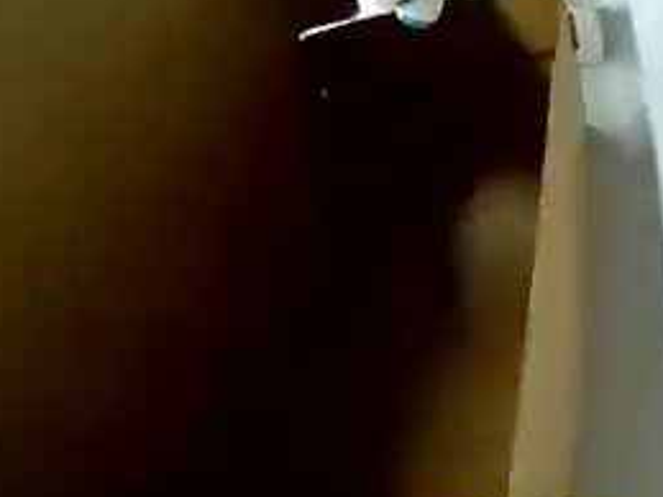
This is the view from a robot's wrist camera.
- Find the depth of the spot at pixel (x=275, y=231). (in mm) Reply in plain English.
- Seen from the camera, the spot at pixel (x=275, y=231) lies at a depth of 262 mm.
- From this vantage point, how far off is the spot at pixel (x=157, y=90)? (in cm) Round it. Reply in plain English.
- The spot at pixel (x=157, y=90) sits 20 cm from the camera.
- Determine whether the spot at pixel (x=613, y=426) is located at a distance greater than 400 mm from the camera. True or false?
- False
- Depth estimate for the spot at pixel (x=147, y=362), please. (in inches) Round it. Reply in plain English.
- The camera sees the spot at pixel (x=147, y=362) at a depth of 7 in.
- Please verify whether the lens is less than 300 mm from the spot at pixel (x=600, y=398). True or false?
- True
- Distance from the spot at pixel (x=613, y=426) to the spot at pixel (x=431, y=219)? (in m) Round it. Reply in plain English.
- The Euclidean distance from the spot at pixel (x=431, y=219) to the spot at pixel (x=613, y=426) measures 0.13 m.
